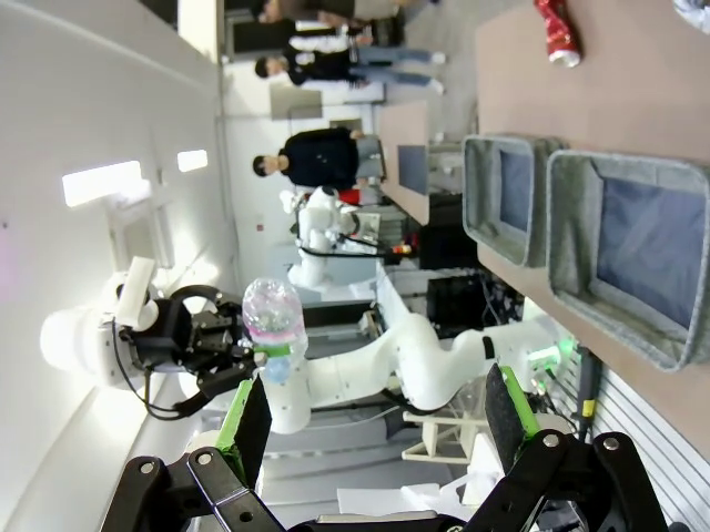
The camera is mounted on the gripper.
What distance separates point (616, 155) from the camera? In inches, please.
14.9
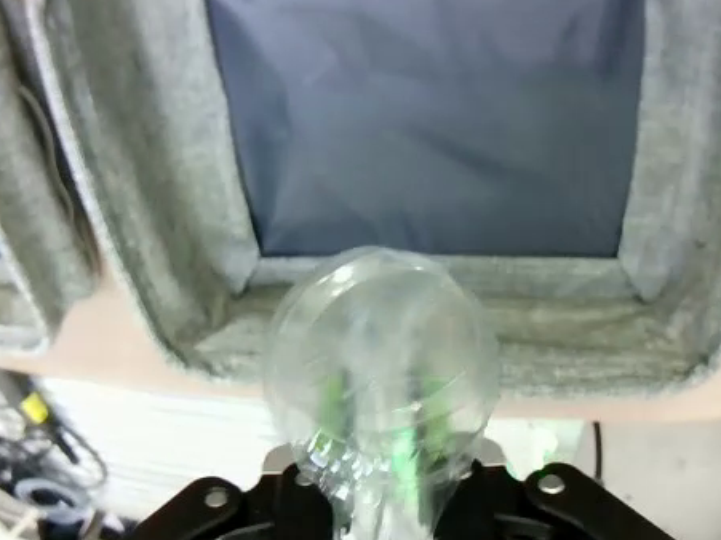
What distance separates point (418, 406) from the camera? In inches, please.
4.2
